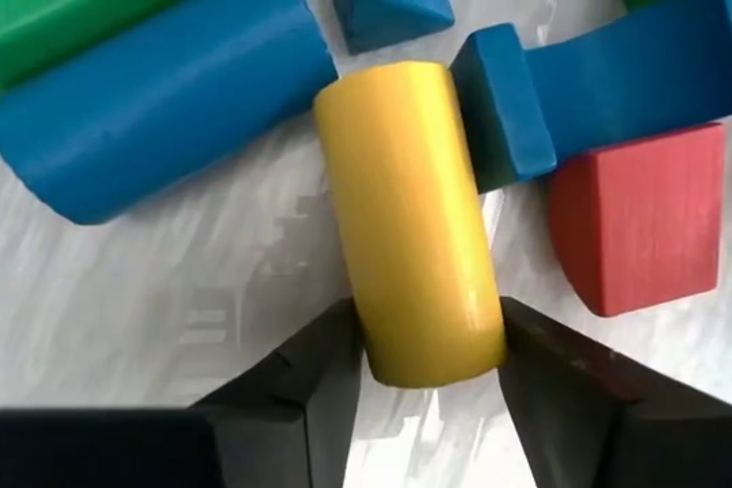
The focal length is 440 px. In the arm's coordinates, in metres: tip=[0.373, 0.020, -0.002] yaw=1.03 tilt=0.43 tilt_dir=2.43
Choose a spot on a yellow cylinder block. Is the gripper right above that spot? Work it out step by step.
Yellow cylinder block: pixel (407, 204)
Going straight down, the gripper lands at: (421, 318)
Error right in the picture ~ -0.008 m
Error up in the picture ~ 0.023 m
Picture right, in the arm's axes = (cos(yaw), sin(yaw)) = (cos(1.03), sin(1.03)) = (0.515, 0.857)
Picture up, in the arm's axes = (-sin(yaw), cos(yaw)) = (-0.857, 0.515)
Move = error right * picture right + error up * picture up = -0.008 * (0.515, 0.857) + 0.023 * (-0.857, 0.515) = (-0.024, 0.005) m
Target = tip + move = (0.373, 0.020) + (-0.024, 0.005) = (0.349, 0.025) m
Length of the move = sqrt((-0.024)**2 + 0.005**2) = 0.025 m
Lined up (within 0.02 m)? 0.025 >= 0.02, so no
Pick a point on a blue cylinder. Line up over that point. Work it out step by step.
Blue cylinder: pixel (149, 110)
Going straight down, the gripper lands at: (421, 318)
Error right in the picture ~ -0.053 m
Error up in the picture ~ 0.039 m
Picture right, in the arm's axes = (cos(yaw), sin(yaw)) = (cos(1.03), sin(1.03)) = (0.515, 0.857)
Picture up, in the arm's axes = (-sin(yaw), cos(yaw)) = (-0.857, 0.515)
Move = error right * picture right + error up * picture up = -0.053 * (0.515, 0.857) + 0.039 * (-0.857, 0.515) = (-0.061, -0.025) m
Target = tip + move = (0.373, 0.020) + (-0.061, -0.025) = (0.312, -0.005) m
Length of the move = sqrt((-0.061)**2 + (-0.025)**2) = 0.066 m
Already lined up (within 0.02 m)? 0.066 >= 0.02, so no
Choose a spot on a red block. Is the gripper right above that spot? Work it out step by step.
Red block: pixel (637, 216)
Going straight down, the gripper lands at: (421, 318)
Error right in the picture ~ 0.043 m
Error up in the picture ~ 0.024 m
Picture right, in the arm's axes = (cos(yaw), sin(yaw)) = (cos(1.03), sin(1.03)) = (0.515, 0.857)
Picture up, in the arm's axes = (-sin(yaw), cos(yaw)) = (-0.857, 0.515)
Move = error right * picture right + error up * picture up = 0.043 * (0.515, 0.857) + 0.024 * (-0.857, 0.515) = (0.002, 0.049) m
Target = tip + move = (0.373, 0.020) + (0.002, 0.049) = (0.375, 0.069) m
Length of the move = sqrt(0.002**2 + 0.049**2) = 0.049 m
Lined up (within 0.02 m)? 0.049 >= 0.02, so no
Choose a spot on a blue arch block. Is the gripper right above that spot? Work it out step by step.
Blue arch block: pixel (624, 75)
Going straight down, the gripper lands at: (421, 318)
Error right in the picture ~ 0.046 m
Error up in the picture ~ 0.058 m
Picture right, in the arm's axes = (cos(yaw), sin(yaw)) = (cos(1.03), sin(1.03)) = (0.515, 0.857)
Picture up, in the arm's axes = (-sin(yaw), cos(yaw)) = (-0.857, 0.515)
Move = error right * picture right + error up * picture up = 0.046 * (0.515, 0.857) + 0.058 * (-0.857, 0.515) = (-0.026, 0.069) m
Target = tip + move = (0.373, 0.020) + (-0.026, 0.069) = (0.347, 0.089) m
Length of the move = sqrt((-0.026)**2 + 0.069**2) = 0.074 m
Lined up (within 0.02 m)? 0.074 >= 0.02, so no
